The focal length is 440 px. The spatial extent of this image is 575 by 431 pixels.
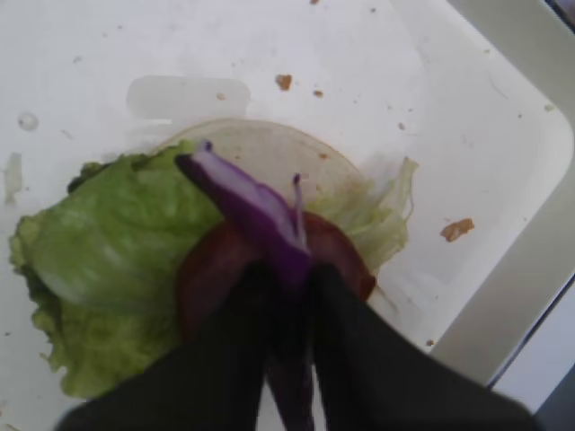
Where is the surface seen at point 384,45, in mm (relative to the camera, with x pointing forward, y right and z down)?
(154, 33, -52)

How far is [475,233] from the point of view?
0.18 m

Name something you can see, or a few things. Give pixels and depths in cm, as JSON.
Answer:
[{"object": "reddish-brown meat patty", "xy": [210, 269], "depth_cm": 11.9}, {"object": "purple cabbage strip", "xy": [256, 206], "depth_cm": 11.0}]

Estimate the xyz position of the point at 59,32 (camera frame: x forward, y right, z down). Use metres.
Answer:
(0.135, -0.069, -0.049)

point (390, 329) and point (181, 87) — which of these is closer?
point (390, 329)

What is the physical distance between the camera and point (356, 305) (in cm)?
9.3

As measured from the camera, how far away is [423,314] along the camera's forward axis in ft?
0.59

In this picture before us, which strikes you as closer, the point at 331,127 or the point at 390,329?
the point at 390,329

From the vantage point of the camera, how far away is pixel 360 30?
0.15 metres

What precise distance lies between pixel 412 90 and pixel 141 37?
0.09m

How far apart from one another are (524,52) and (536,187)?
0.176ft

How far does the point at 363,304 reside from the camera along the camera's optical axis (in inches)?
3.70

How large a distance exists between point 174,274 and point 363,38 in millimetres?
100

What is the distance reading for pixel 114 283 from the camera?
0.12 m

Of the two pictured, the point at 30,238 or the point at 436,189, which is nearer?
the point at 30,238

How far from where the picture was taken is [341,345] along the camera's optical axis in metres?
0.08

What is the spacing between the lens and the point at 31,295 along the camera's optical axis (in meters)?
0.12

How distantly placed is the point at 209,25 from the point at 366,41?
0.05 metres
